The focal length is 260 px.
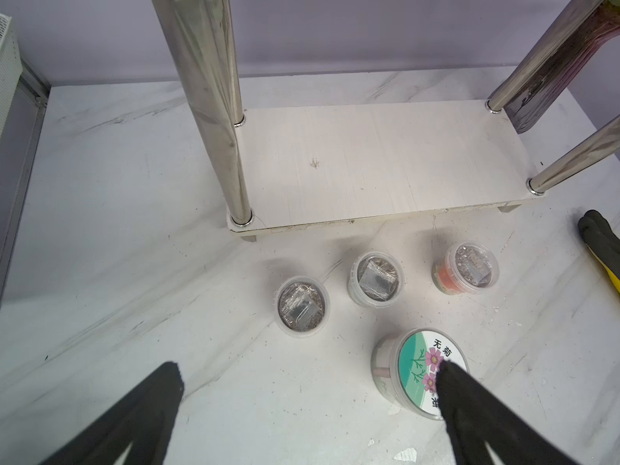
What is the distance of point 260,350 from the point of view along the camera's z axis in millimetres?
349

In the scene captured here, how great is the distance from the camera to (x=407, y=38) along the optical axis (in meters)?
0.562

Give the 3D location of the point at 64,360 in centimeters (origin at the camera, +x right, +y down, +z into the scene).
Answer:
(-30.0, 14.7, 32.4)

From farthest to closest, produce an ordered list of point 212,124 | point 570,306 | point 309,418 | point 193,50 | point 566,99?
point 566,99 > point 570,306 > point 309,418 > point 212,124 > point 193,50

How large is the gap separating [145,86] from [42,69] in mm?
177

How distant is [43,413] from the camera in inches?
11.95

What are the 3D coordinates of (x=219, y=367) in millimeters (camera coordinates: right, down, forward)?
(-116, 161, 337)

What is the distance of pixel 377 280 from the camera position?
33.9cm

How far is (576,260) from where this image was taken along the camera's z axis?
45.0cm

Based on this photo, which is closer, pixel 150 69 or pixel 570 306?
pixel 570 306

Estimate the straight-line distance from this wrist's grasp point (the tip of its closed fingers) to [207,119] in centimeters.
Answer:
16.9

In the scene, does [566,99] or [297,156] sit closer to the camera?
[297,156]

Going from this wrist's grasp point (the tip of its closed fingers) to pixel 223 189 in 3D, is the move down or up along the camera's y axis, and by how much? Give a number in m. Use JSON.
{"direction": "up", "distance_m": 0.091}

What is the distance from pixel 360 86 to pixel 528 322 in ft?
1.655

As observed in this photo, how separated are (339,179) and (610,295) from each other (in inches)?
19.31

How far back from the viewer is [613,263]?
0.422m

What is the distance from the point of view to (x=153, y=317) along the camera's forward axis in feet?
1.152

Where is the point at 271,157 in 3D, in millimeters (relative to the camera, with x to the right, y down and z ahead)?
(-57, -104, 386)

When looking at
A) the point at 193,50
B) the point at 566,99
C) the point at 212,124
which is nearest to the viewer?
the point at 193,50

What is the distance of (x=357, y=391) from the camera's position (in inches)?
13.51

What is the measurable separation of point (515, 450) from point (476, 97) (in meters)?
0.697

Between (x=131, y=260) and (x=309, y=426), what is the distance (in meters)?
0.319

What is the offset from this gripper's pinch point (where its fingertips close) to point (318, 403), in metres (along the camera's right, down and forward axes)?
(0.010, 0.153, 0.238)

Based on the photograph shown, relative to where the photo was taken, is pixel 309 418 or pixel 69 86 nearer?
pixel 309 418

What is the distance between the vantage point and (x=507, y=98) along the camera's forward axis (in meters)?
0.449

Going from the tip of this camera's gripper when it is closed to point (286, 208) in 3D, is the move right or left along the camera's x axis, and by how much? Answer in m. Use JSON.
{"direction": "left", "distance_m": 0.034}

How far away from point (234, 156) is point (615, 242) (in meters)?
0.629
